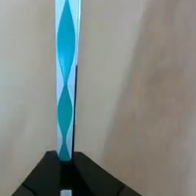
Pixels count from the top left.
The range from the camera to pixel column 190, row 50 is 6.8 inches.
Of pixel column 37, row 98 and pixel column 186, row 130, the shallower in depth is pixel column 37, row 98.
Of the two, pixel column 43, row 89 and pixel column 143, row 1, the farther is pixel column 143, row 1.
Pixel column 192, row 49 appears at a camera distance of 6.9 inches.
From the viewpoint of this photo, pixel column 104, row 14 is 6.4 inches away.
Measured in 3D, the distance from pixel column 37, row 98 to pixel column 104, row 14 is 2.5 inches.
